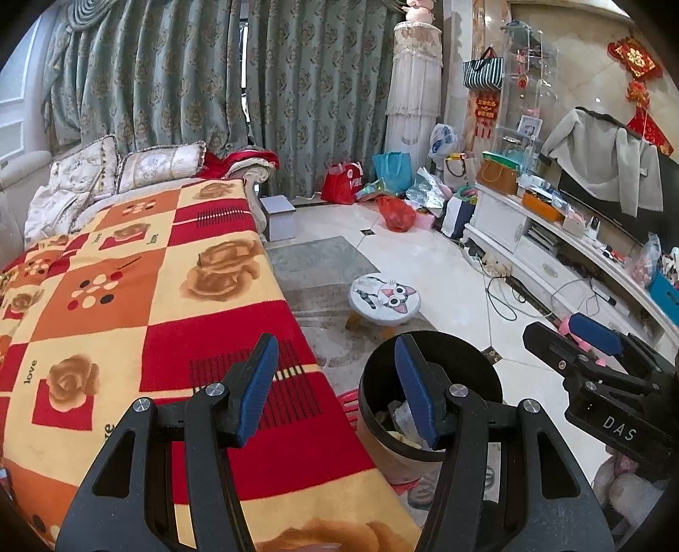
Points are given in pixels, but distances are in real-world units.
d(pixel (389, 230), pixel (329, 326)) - 103.2 centimetres.
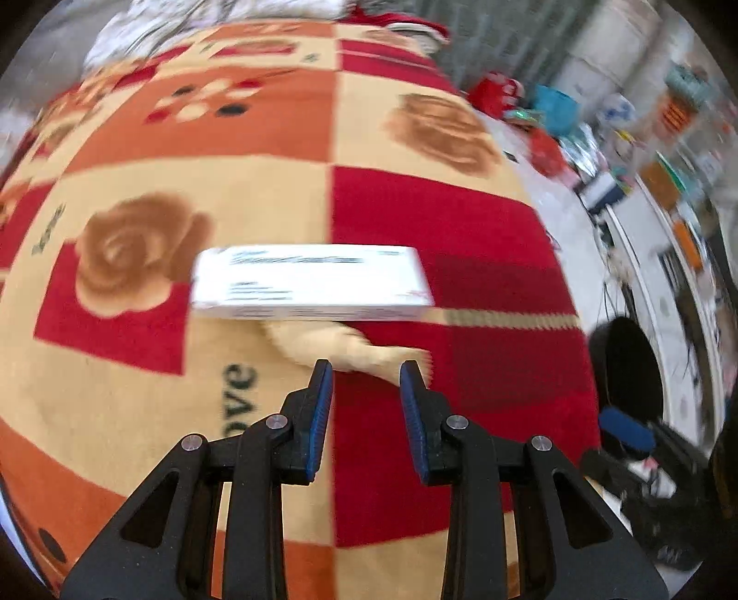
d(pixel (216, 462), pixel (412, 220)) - 19.4 centimetres.
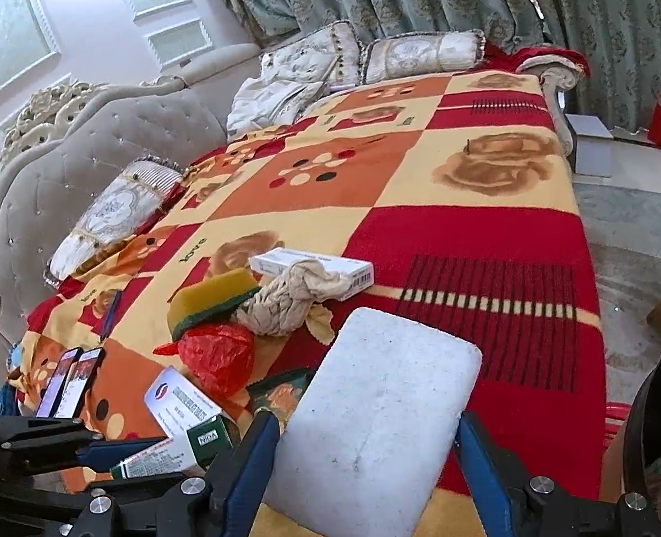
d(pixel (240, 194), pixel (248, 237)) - 19.8 centimetres.
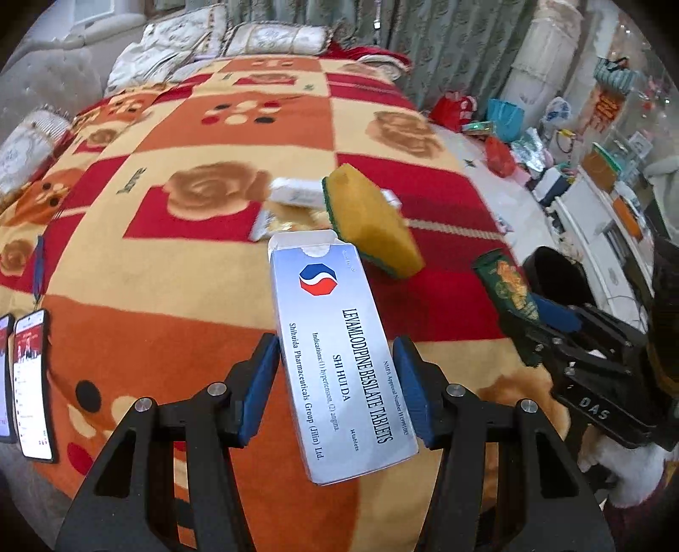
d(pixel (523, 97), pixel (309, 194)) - 240.2 centimetres.
